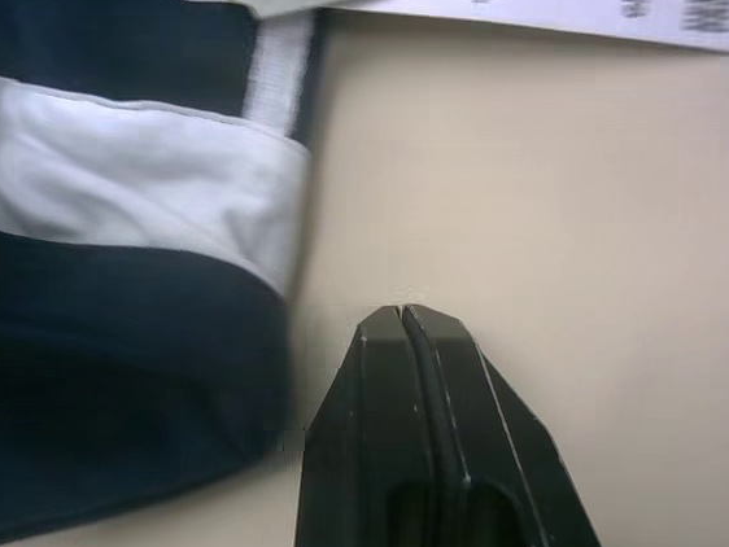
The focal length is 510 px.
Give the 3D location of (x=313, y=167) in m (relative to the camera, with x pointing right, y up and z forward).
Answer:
(-0.011, 0.022, 0.107)

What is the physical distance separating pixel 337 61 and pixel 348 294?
0.05m

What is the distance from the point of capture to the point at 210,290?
0.294ft

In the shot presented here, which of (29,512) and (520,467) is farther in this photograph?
(29,512)

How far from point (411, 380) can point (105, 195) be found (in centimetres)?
6.9

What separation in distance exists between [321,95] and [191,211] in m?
0.04

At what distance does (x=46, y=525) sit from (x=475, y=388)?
0.263 ft

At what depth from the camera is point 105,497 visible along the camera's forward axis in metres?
0.09

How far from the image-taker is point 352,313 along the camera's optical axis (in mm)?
102

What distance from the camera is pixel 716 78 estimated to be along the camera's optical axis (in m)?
0.10

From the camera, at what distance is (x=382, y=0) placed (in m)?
0.10

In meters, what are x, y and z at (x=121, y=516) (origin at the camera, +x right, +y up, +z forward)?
(-0.047, -0.047, 0.096)

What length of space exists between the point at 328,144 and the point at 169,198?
0.03 metres

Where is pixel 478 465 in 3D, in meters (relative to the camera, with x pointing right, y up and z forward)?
(0.013, -0.022, 0.058)

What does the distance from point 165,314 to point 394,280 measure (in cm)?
4.4

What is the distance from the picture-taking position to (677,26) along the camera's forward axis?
0.321ft

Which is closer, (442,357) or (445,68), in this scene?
(442,357)

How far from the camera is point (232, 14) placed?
9.7 centimetres

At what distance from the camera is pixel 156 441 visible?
8.8 centimetres

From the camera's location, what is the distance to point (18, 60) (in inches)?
3.99
